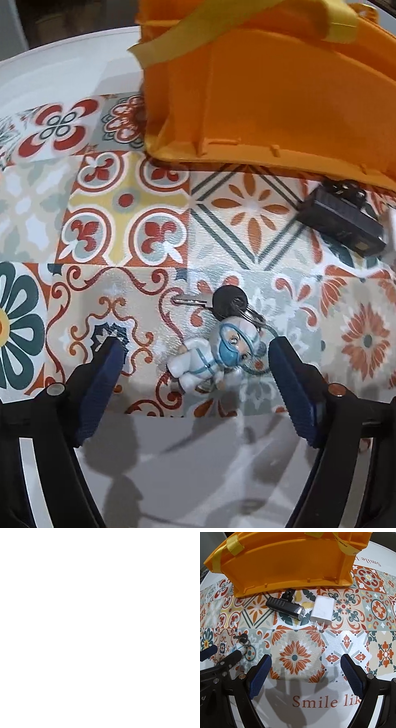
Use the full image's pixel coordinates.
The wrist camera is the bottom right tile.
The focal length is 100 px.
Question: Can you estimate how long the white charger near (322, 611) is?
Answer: 51 mm

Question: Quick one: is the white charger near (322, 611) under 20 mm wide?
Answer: no

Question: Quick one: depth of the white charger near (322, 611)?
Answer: 168 mm

